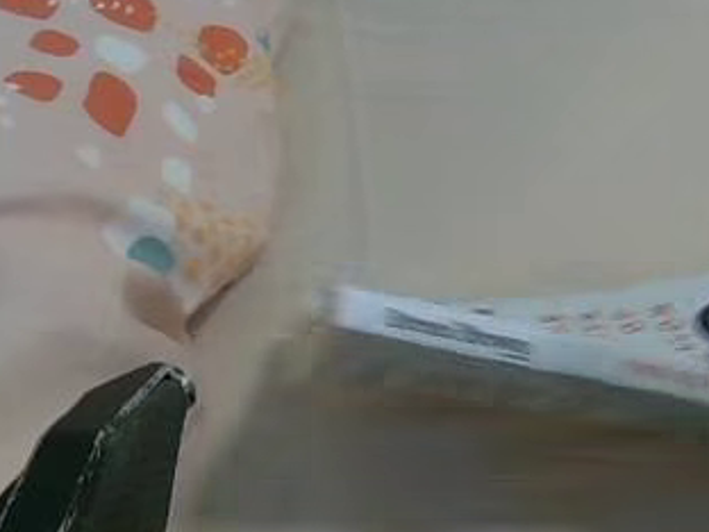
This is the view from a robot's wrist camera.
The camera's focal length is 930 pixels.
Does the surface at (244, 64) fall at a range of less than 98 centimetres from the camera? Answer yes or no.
yes
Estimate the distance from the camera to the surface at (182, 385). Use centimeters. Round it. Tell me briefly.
About 11 centimetres.
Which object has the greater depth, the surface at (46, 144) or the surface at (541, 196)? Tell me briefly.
The surface at (541, 196) lies farther out.
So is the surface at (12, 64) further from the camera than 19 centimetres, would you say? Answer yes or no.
yes
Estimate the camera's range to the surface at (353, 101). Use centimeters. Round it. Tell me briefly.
I'd say 55 centimetres.
